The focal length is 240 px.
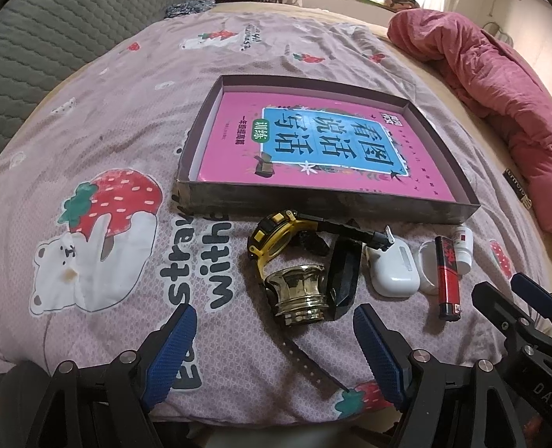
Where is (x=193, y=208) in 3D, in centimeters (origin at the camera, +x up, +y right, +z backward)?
(1.4, -6.9, -19.5)

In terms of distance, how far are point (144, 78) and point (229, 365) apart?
46.9 cm

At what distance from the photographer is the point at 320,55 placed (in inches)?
18.20

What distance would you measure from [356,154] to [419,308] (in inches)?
6.93

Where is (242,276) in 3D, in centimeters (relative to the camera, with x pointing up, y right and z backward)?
(-3.9, -2.5, -17.5)

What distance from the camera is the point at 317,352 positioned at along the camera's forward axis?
0.506ft

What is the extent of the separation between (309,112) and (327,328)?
26.5 cm

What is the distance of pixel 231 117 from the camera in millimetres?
278

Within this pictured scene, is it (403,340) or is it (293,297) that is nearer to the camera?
(403,340)

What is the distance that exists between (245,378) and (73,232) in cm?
20.0

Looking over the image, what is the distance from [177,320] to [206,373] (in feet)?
0.248

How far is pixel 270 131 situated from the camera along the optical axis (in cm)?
26.7

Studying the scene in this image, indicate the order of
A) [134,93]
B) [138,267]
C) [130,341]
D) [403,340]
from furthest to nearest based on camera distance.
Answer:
1. [134,93]
2. [138,267]
3. [130,341]
4. [403,340]

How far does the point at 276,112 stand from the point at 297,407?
321mm

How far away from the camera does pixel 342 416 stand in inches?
5.62

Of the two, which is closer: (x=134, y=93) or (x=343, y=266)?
(x=343, y=266)

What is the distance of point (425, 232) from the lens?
0.220 m

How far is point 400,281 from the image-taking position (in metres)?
0.170

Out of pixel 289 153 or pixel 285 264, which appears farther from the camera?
pixel 289 153

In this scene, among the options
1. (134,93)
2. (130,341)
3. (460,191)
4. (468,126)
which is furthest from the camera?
(468,126)

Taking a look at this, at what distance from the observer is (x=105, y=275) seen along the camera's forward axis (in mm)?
156

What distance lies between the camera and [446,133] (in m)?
0.361

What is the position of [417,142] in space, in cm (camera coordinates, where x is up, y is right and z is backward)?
(12.2, 20.3, -29.4)
